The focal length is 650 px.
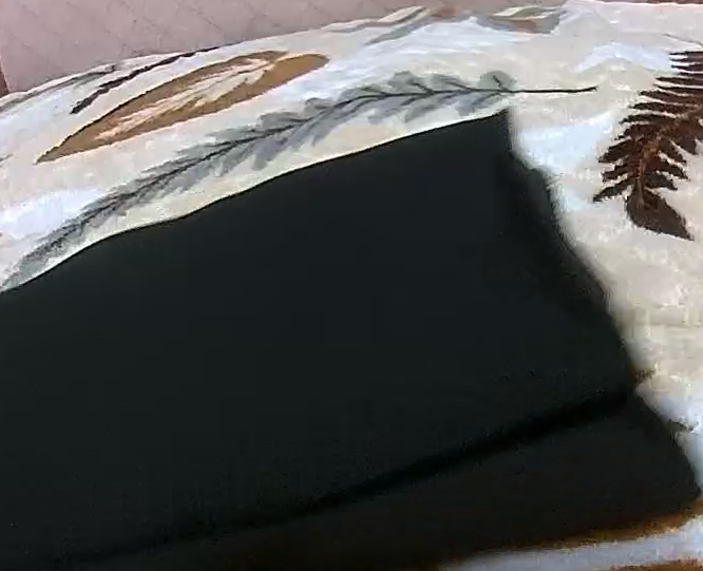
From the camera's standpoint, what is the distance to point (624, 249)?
0.170 metres

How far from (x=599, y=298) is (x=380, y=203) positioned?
74 millimetres

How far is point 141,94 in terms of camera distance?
15.68 inches

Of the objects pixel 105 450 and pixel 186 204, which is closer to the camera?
pixel 105 450

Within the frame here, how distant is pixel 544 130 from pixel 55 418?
0.190 m

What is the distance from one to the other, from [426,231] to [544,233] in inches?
1.27

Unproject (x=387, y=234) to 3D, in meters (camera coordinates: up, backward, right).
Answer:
(0.014, -0.183, 0.010)

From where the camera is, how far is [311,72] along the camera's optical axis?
35.0 cm

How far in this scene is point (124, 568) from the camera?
0.391 feet

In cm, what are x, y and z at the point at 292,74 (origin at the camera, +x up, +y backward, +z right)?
(11.9, -35.4, -3.7)

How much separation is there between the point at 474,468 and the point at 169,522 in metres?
0.063

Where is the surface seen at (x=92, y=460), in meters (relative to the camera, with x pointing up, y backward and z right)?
(-0.037, -0.142, -0.063)

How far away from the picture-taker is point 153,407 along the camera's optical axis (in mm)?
151

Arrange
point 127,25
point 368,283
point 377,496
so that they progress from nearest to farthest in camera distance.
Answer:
1. point 377,496
2. point 368,283
3. point 127,25

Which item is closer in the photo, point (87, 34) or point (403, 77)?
point (403, 77)

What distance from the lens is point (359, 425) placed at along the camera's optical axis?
133 millimetres

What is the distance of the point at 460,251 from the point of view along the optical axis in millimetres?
172

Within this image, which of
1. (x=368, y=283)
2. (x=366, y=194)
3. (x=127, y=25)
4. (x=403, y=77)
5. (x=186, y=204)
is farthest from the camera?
(x=127, y=25)

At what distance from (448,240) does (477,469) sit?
2.91 inches

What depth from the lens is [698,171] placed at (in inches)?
7.87

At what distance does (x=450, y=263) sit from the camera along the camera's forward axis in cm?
16.9

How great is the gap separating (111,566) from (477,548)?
76mm

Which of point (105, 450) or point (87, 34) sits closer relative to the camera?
point (105, 450)
